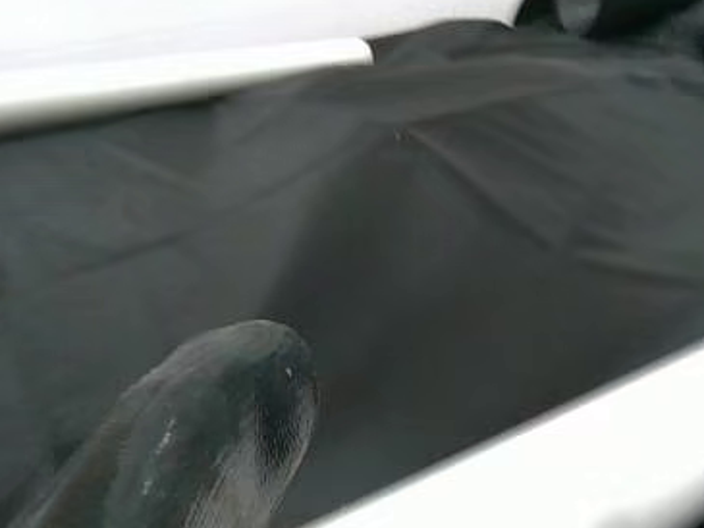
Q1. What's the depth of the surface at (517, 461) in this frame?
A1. 14.0 centimetres

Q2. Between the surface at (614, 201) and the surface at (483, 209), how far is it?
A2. 6.0 centimetres

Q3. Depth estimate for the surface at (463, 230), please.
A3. 33.2 centimetres

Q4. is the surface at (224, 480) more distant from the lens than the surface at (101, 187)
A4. No

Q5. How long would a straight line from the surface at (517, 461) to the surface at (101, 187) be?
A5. 33.6 centimetres

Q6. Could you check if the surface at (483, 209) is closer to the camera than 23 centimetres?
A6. No

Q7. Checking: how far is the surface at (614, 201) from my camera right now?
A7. 34.4 centimetres

